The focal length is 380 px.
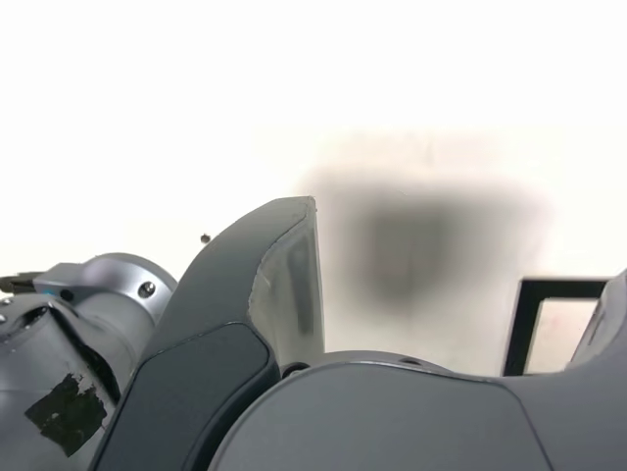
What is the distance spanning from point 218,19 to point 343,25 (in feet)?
0.247

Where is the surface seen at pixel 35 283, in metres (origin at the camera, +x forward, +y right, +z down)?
(0.289, -0.210, 0.036)

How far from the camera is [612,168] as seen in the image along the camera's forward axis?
0.239 m

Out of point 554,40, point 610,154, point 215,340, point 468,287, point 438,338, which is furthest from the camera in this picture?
point 438,338

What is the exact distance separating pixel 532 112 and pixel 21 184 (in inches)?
14.33

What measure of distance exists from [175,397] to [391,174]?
21.8 centimetres

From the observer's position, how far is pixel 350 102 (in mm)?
241

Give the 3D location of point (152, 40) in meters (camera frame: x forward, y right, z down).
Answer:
(0.239, -0.100, -0.123)

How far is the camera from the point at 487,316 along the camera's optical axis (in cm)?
29.1

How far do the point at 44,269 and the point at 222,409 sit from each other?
333mm

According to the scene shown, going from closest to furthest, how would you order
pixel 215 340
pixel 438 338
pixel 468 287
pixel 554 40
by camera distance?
pixel 215 340, pixel 554 40, pixel 468 287, pixel 438 338

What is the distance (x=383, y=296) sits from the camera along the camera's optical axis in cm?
29.4

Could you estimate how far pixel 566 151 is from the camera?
238 mm

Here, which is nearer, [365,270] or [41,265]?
[365,270]

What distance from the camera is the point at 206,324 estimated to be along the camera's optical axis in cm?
7.6

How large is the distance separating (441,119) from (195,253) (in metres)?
0.201

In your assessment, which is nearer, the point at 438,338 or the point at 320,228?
the point at 320,228

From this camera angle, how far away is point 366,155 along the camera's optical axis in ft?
0.830

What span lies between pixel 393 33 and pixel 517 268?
18.1cm

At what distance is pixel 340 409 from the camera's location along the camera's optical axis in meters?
0.056

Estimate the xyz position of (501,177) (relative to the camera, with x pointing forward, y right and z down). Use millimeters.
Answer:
(249, 125, -39)

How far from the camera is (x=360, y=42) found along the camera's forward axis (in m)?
0.227

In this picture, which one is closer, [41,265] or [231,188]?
[231,188]
